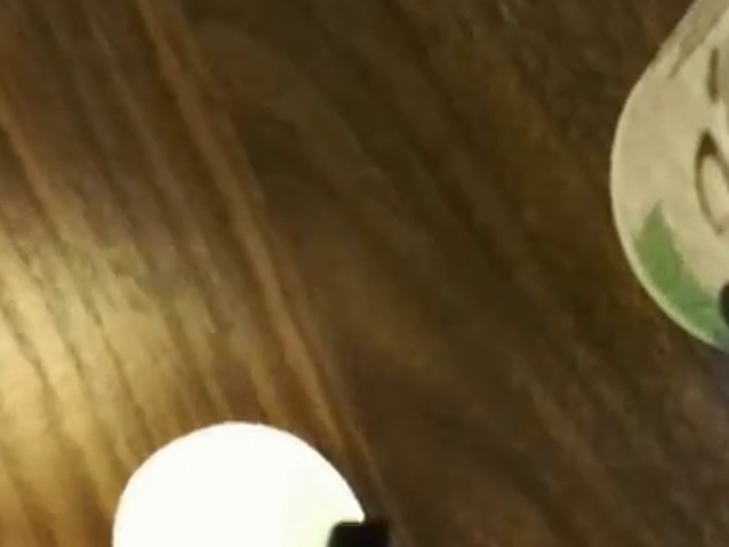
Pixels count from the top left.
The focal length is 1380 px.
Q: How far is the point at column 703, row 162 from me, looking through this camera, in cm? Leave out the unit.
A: 16.9
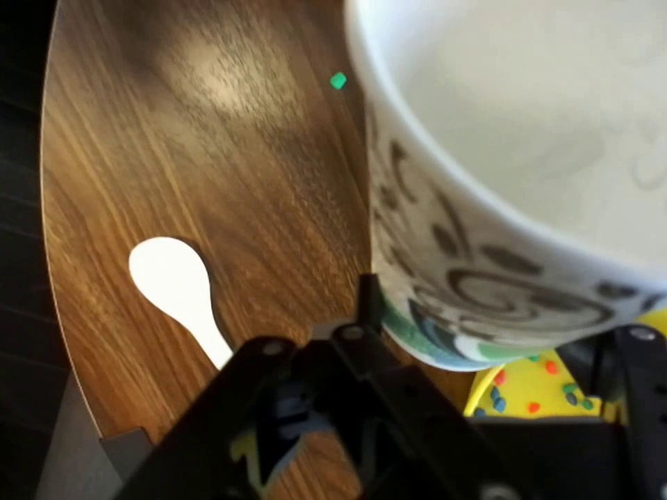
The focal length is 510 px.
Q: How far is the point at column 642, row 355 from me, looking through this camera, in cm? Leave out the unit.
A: 11.0
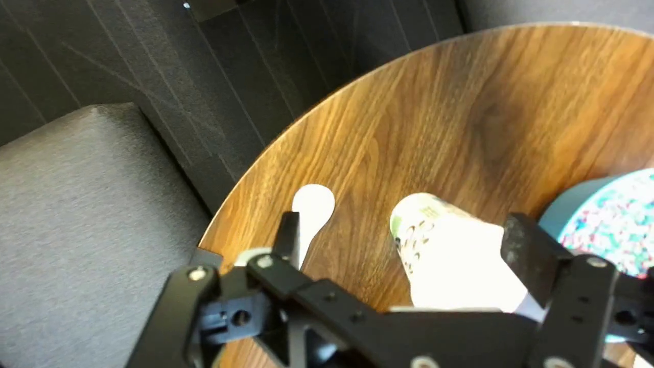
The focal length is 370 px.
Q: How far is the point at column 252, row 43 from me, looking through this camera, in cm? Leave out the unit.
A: 128.9
